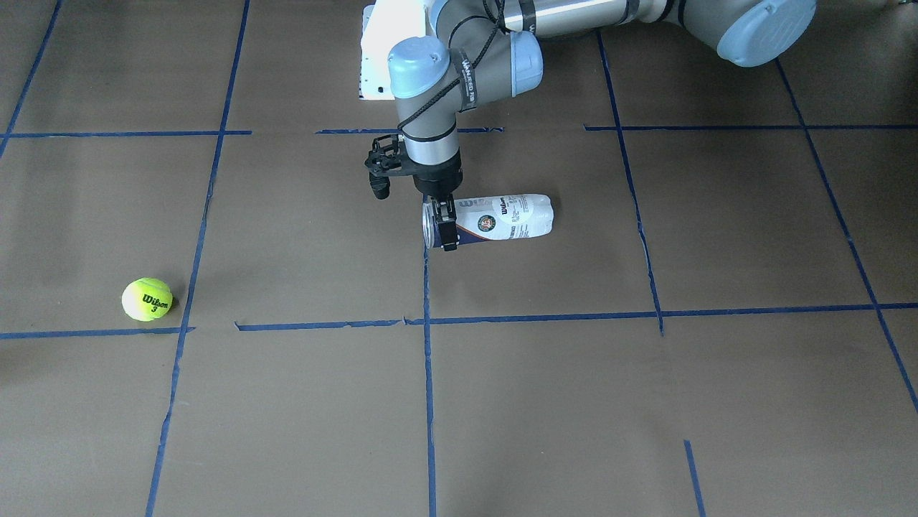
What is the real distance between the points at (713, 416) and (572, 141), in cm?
56.4
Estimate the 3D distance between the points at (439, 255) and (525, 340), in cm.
21.0
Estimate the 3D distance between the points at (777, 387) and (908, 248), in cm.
41.0
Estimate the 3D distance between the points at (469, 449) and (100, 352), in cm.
60.5
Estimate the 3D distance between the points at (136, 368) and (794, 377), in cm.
106.4
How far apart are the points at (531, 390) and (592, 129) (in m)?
0.55
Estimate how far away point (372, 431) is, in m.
0.76
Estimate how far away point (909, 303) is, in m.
0.88
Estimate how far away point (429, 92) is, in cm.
60.1
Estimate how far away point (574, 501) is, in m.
0.73
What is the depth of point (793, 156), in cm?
101.4
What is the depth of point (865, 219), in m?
0.96
